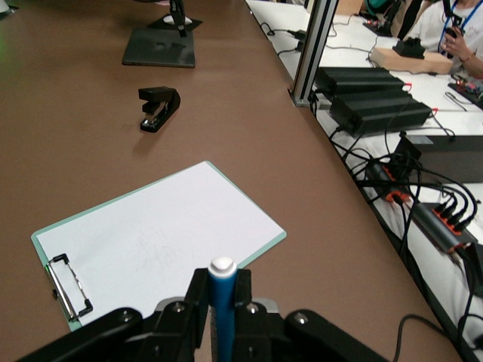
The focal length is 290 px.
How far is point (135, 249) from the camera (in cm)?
41.5
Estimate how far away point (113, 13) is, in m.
1.20
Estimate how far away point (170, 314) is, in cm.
11.4
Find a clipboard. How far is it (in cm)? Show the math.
Location: (134, 248)
Opposite edges: (53, 290), (255, 204)
Size in the image = √((255 − 53)² + (290 − 204)²) = 220 px
Real size ≈ 31.1 cm
Distance from the camera = focal length × real size ÷ size in the image = 290 × 31.1 ÷ 220 = 41.0 cm
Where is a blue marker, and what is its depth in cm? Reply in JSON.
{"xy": [222, 269], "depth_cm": 14.6}
